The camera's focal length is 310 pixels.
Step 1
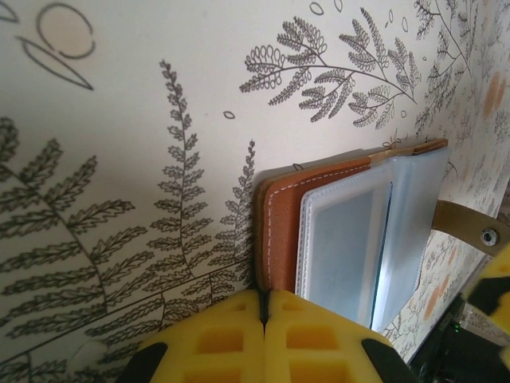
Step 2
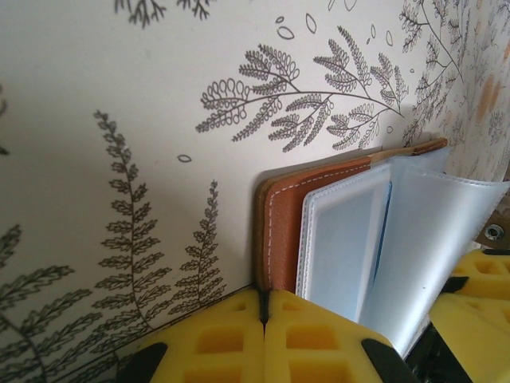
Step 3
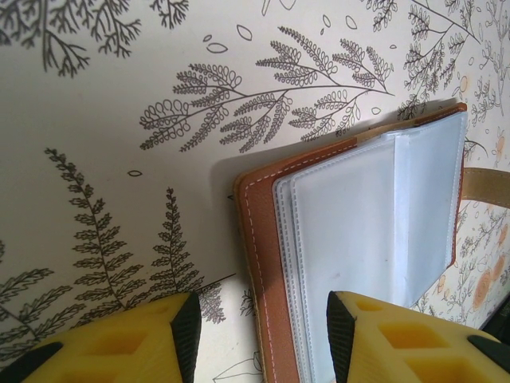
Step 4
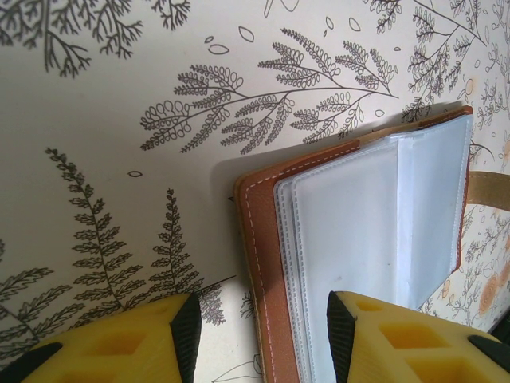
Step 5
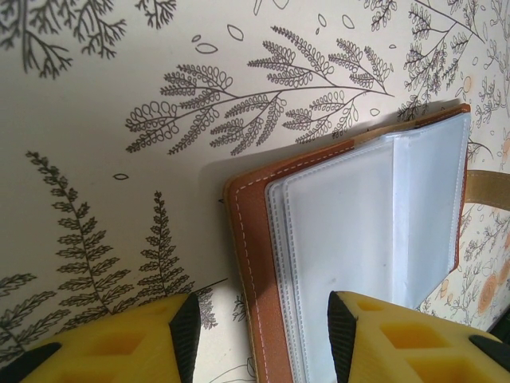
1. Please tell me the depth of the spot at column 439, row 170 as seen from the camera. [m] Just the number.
0.158
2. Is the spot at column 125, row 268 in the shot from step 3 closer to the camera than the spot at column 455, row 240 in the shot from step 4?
Yes
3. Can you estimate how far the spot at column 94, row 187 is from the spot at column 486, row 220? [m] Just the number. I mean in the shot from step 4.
0.274
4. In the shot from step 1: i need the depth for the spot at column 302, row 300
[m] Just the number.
0.082
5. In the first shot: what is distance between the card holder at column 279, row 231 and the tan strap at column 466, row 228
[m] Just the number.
0.159
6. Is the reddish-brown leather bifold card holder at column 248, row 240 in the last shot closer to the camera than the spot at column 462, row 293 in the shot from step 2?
Yes
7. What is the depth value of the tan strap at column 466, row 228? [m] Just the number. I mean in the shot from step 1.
0.188
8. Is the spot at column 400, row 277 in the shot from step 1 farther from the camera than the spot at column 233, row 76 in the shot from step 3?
Yes
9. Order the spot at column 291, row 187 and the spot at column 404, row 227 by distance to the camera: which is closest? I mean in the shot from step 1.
spot at column 291, row 187
